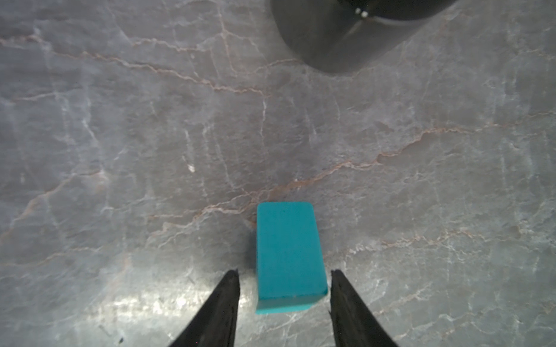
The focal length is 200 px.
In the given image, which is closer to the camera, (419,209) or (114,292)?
(114,292)

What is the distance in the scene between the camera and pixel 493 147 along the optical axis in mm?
125

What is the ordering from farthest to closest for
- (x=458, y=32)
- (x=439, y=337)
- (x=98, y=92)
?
(x=439, y=337)
(x=458, y=32)
(x=98, y=92)

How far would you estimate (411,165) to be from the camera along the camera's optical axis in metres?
0.118

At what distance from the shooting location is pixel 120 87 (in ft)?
0.302

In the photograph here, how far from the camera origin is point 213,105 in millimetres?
99

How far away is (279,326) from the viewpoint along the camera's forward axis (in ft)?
0.380

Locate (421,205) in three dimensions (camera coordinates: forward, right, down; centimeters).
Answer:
(12.1, 8.8, 1.8)

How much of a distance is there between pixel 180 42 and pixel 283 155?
2.75 inches

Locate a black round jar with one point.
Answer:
(342, 33)

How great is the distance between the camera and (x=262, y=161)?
10.5 centimetres

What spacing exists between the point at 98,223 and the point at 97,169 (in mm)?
24

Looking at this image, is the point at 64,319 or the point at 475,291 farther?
the point at 475,291

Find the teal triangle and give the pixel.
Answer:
[287,253]

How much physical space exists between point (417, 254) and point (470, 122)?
0.273 feet

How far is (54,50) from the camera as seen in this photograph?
0.286 ft

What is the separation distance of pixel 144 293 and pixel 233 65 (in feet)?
0.378

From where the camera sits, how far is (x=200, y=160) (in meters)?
0.100

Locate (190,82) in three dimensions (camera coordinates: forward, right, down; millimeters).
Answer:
(96, -42, -41)
